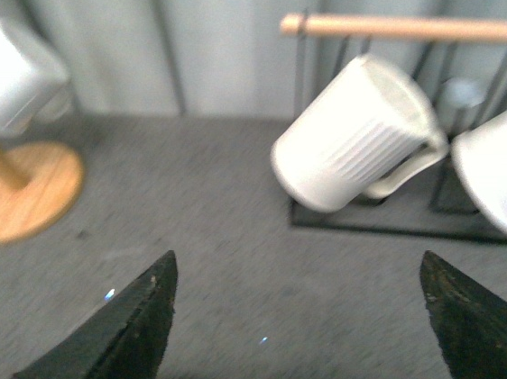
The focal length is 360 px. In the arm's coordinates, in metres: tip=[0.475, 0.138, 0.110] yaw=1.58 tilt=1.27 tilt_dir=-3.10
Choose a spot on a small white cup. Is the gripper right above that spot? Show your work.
Small white cup: pixel (19, 72)
Spot straight below the gripper: below the image
Gap right in the image ≈ -0.203 m
Gap up in the image ≈ 0.196 m
Image right, in the arm's axes = (cos(yaw), sin(yaw)) = (cos(1.58), sin(1.58)) = (-0.009, 1.000)
Image up, in the arm's axes = (-sin(yaw), cos(yaw)) = (-1.000, -0.009)
Move = gap right × image right + gap up × image up = -0.203 × (-0.009, 1.000) + 0.196 × (-1.000, -0.009) = (-0.194, -0.205) m
New position = tip + move = (0.475, 0.138) + (-0.194, -0.205) = (0.281, -0.067) m
Length of the move = √((-0.194)² + (-0.205)²) = 0.282 m
Lined up (within 0.02 m)? 0.282 ≥ 0.02, so no
